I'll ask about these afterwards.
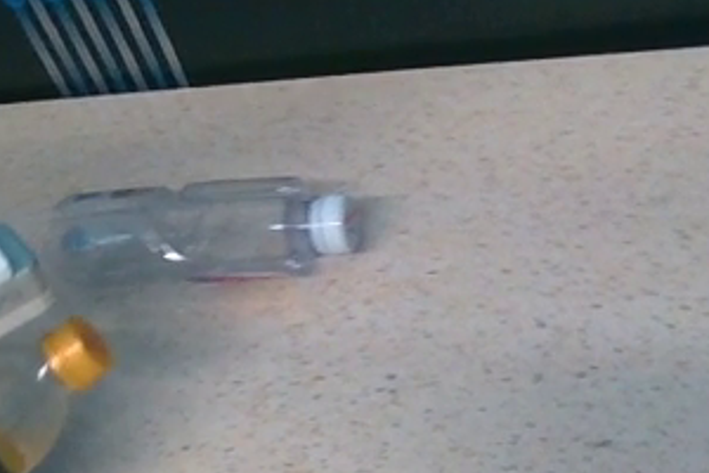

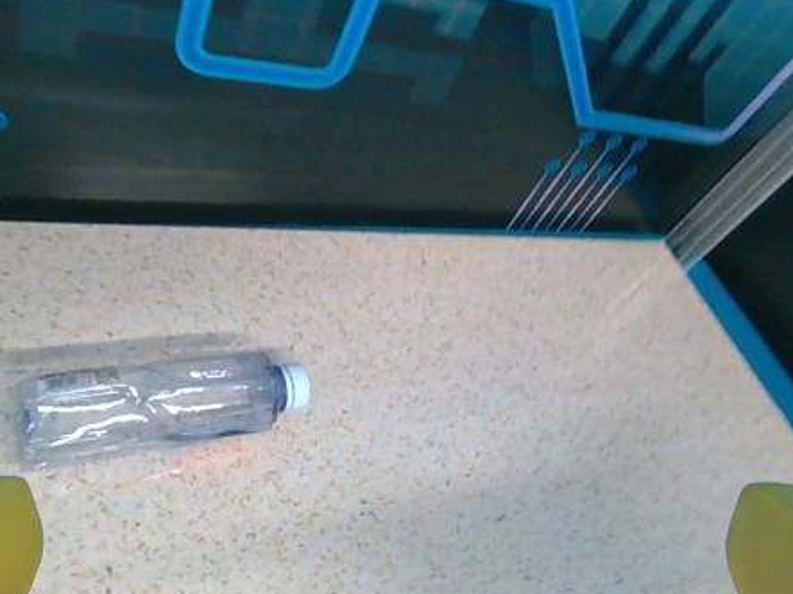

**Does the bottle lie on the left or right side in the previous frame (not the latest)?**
Left

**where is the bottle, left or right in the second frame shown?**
Left

